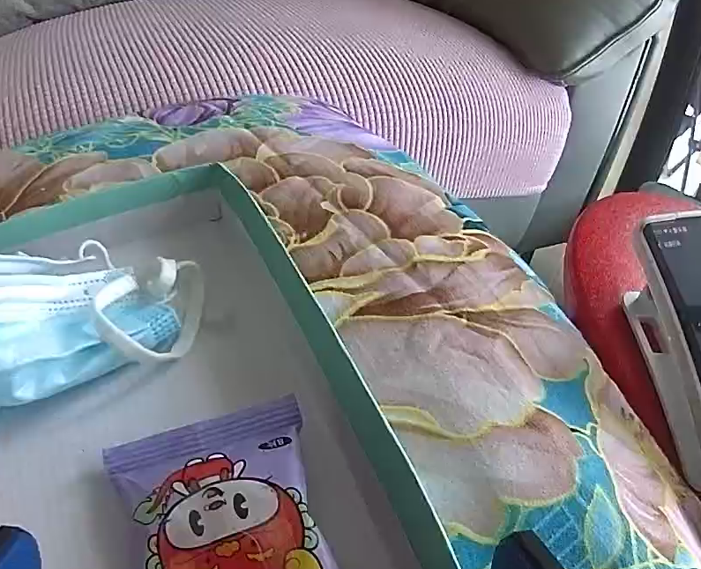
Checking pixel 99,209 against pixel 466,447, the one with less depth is pixel 466,447.
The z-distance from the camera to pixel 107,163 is 30.1 centimetres.
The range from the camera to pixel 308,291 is 18.2 centimetres.
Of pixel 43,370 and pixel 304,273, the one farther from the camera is pixel 304,273.
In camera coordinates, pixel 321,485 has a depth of 14.3 centimetres.
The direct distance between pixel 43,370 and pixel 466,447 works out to 13.7 centimetres.
